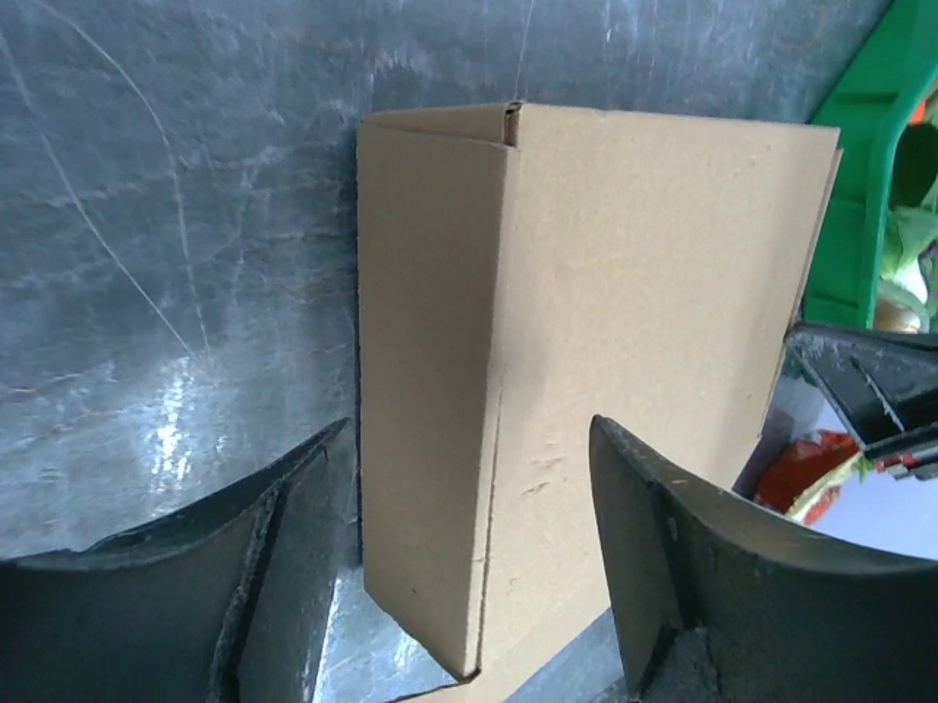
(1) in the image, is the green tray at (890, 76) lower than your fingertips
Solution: no
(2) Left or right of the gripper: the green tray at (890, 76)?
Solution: right
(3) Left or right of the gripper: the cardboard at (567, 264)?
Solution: right
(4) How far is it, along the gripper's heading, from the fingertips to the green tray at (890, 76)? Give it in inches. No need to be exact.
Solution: 12
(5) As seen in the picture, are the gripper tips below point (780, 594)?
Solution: no
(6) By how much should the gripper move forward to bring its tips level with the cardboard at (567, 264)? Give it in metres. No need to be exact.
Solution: 0.04
